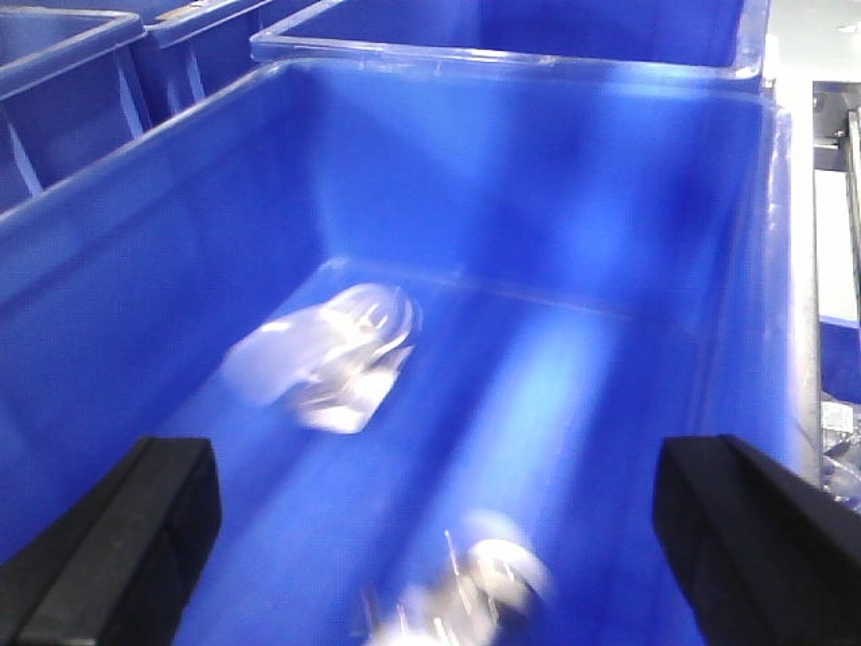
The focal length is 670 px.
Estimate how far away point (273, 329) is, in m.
0.445
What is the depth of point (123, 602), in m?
0.076
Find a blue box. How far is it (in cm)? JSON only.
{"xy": [584, 234], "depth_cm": 42.6}
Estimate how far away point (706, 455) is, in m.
0.104
